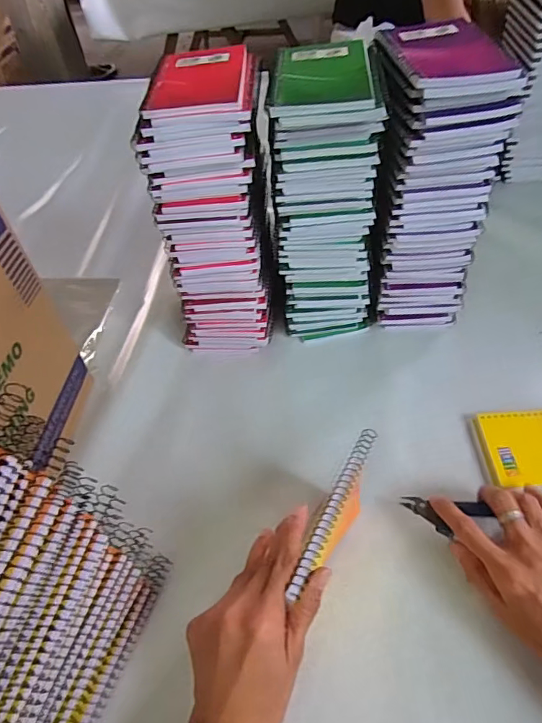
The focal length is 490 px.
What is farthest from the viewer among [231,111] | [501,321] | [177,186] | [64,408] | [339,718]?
[501,321]

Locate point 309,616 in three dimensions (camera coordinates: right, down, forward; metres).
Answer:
(0.026, 0.168, 0.321)

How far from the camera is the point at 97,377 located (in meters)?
0.575

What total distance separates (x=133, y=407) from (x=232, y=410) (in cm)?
10.8

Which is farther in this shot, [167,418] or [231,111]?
[167,418]

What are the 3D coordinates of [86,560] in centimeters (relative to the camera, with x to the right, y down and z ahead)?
(-12.9, 13.9, 34.1)

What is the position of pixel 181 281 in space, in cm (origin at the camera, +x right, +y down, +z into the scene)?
(-9.6, -8.6, 51.9)

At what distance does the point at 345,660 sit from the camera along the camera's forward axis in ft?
1.201

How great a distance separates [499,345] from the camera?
0.562 metres

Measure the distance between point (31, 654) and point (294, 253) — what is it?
1.291 ft

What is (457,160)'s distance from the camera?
0.433 metres

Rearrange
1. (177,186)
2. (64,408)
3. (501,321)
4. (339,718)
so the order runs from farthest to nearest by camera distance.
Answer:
(501,321)
(64,408)
(177,186)
(339,718)

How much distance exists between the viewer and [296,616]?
12.45 inches

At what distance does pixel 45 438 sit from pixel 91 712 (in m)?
0.233

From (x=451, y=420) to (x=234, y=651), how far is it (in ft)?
1.037

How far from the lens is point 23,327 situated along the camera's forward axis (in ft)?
1.431

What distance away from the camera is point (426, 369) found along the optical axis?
0.549 m

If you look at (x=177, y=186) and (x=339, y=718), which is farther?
(x=177, y=186)

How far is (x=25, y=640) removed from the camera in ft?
0.953

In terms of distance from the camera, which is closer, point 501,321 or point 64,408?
point 64,408

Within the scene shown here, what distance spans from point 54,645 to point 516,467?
15.79 inches

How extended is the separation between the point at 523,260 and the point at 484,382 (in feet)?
0.707

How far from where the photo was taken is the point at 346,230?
478 millimetres
